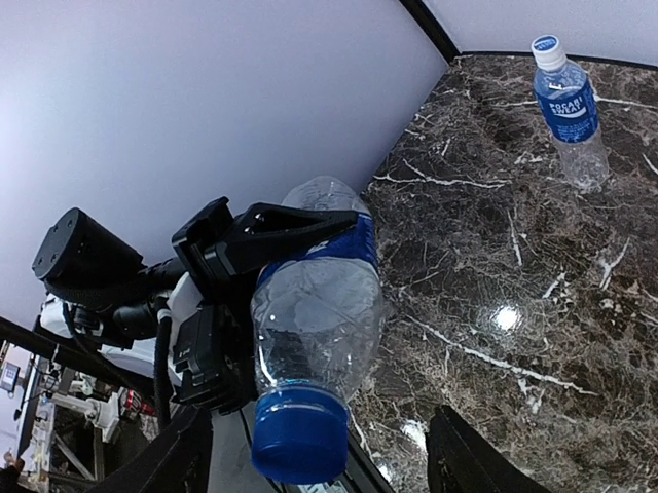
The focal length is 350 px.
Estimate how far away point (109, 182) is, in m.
0.513
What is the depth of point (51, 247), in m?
0.192
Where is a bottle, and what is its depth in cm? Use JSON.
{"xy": [316, 303], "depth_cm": 13.7}
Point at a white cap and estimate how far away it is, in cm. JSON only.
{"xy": [547, 46], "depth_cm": 24.0}
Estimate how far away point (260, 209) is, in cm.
22.4
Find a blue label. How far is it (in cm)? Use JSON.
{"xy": [572, 117], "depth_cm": 27.3}
